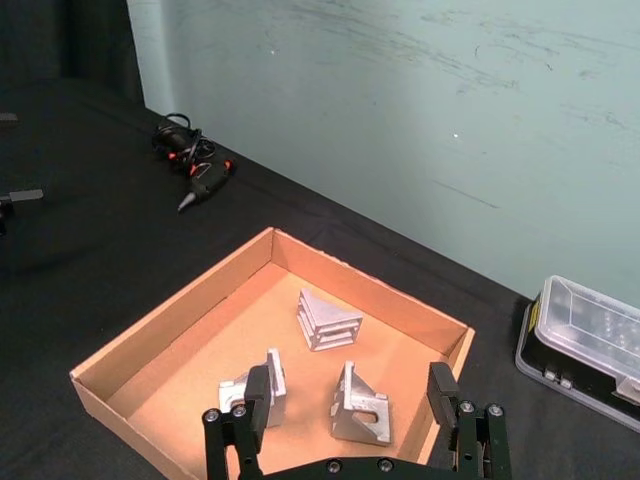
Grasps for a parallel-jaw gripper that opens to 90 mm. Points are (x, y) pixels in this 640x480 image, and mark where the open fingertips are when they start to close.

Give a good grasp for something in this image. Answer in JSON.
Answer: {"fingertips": [[173, 168], [226, 148]]}

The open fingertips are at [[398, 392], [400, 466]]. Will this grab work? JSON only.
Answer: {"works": false, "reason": "slips"}

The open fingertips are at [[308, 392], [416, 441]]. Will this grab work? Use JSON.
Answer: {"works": false, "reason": "blocked"}

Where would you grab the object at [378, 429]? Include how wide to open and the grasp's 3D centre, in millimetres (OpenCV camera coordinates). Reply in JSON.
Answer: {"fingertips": [[319, 458], [380, 378]], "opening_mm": 76, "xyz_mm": [23, 119, 268]}

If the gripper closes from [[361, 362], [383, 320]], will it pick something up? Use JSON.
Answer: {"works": false, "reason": "slips"}

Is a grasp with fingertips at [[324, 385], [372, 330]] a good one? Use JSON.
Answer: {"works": false, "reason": "slips"}

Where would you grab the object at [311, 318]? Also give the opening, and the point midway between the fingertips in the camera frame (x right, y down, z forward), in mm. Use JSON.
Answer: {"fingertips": [[283, 334], [371, 336]], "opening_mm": 73, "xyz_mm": [8, 78, 323]}

